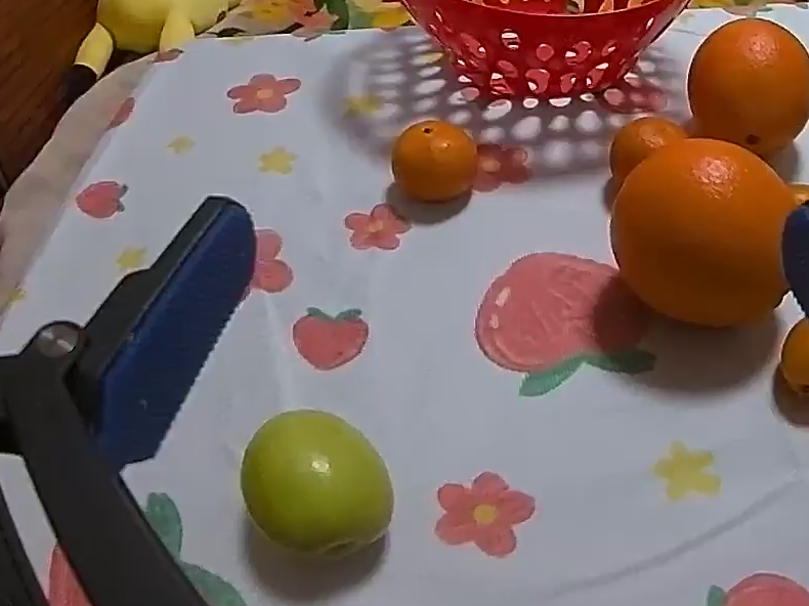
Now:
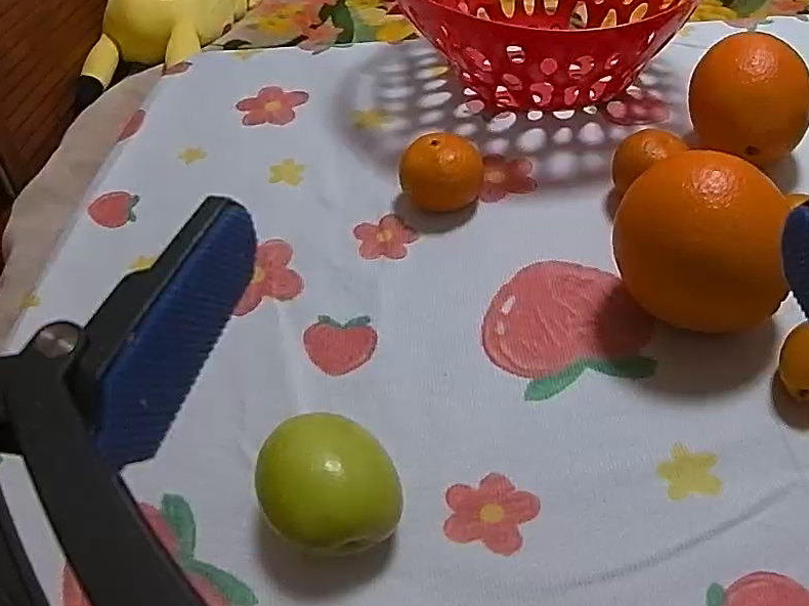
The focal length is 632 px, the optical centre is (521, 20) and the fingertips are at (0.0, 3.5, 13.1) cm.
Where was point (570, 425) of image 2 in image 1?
[566, 421]
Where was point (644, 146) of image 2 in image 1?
[642, 135]
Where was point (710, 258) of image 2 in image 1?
[709, 250]
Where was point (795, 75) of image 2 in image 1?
[796, 62]
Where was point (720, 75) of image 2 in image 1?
[720, 61]
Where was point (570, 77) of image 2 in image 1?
[567, 64]
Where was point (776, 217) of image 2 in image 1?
[777, 211]
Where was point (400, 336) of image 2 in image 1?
[392, 329]
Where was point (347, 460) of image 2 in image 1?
[335, 459]
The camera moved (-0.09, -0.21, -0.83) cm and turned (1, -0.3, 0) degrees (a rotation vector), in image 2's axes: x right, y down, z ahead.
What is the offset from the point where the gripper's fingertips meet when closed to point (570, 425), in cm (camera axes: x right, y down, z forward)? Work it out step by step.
Same point in image 1: (566, 421)
Lens distortion: too large to triangulate
Depth ≈ 21.5 cm
Right of the camera ≈ 2.0 cm
Down from the camera ≈ 16.2 cm
From the fingertips = (right, down, depth) − fingertips = (2.0, 16.2, 21.5) − (0.0, 3.5, 13.1) = (2.0, 12.7, 8.4) cm
Would closing now pinch that exact spot? no
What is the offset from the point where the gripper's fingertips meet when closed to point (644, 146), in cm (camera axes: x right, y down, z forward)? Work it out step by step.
Same point in image 1: (642, 135)
Lens distortion: small
With the camera's turn undone = (642, 135) rotated by (-1, 0.3, 0) degrees = (646, 147)
Disparity in x = 646 − 644 = 2 px, too small to triangulate
Depth ≈ 32.8 cm
Right of the camera ≈ 6.6 cm
Down from the camera ≈ 6.7 cm
From the fingertips = (right, down, depth) − fingertips = (6.6, 6.7, 32.8) − (0.0, 3.5, 13.1) = (6.6, 3.2, 19.7) cm
Would closing now pinch that exact spot? no
